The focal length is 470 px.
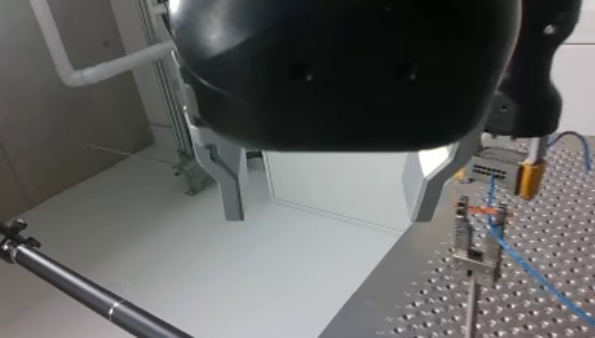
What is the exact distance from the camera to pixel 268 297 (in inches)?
59.72

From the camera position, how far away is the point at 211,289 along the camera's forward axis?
1590 millimetres

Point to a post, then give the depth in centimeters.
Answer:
[470, 314], 36.6 centimeters

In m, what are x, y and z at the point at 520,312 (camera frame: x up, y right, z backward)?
(-0.137, 0.213, -0.450)

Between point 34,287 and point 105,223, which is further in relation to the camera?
point 105,223

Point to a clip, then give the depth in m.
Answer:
(477, 256), 0.340 m

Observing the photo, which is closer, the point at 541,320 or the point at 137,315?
the point at 541,320

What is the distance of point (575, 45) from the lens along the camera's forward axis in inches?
41.88

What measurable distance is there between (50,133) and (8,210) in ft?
1.36

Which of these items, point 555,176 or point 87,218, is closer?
point 555,176

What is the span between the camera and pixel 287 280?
5.182 feet

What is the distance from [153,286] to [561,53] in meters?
1.42

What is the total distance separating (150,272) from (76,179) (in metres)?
1.02

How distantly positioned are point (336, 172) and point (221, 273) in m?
0.56

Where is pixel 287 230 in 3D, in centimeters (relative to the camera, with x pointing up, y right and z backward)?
(-24.3, -3.9, -183.8)

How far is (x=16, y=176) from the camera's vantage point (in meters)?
2.20

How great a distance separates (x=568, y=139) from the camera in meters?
0.75

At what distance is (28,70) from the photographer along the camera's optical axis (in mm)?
2177

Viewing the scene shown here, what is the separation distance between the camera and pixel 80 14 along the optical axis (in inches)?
94.11
